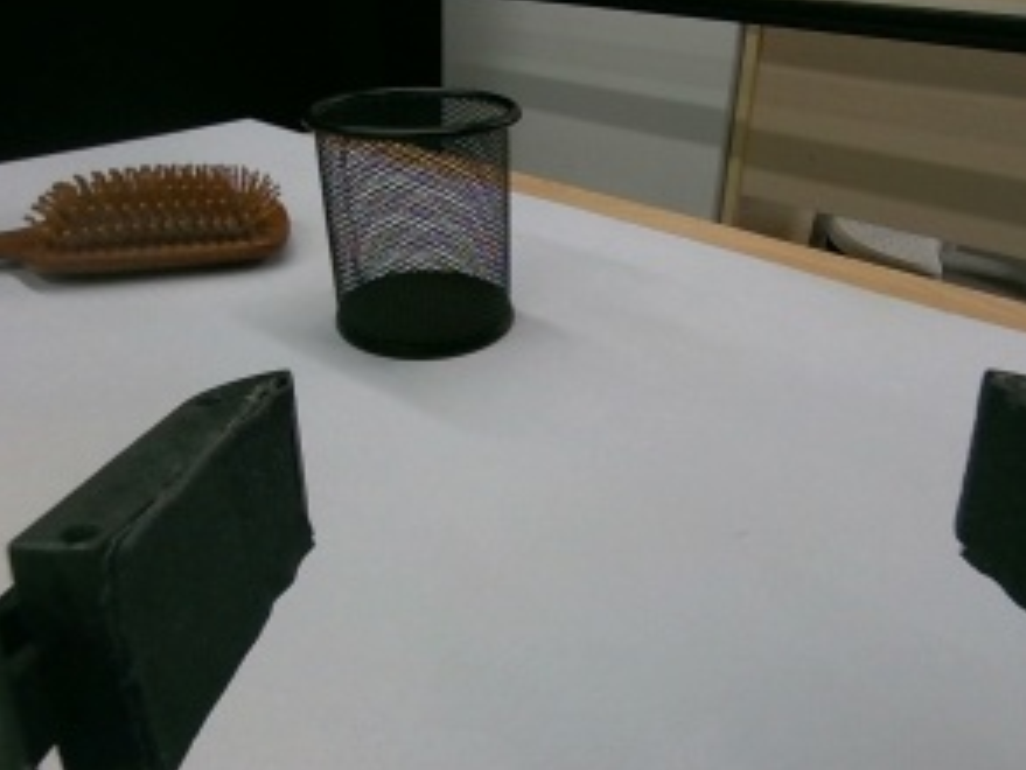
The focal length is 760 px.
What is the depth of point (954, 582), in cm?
22.4
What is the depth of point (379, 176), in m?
0.291
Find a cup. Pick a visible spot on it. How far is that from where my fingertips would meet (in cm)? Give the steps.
Where the fingertips would meet: at (625, 400), depth ≈ 11.2 cm
Cup: at (418, 215), depth ≈ 30.0 cm
Ahead = object depth − fingertip depth = 30.0 − 11.2 = 18.8 cm
Right of the fingertips ≈ -6.7 cm
Down from the fingertips ≈ -6.2 cm
Total distance = √(ahead² + right² + down²) = √(18.8² + (-6.7)² + (-6.2)²) = 20.9 cm
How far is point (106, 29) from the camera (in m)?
1.303
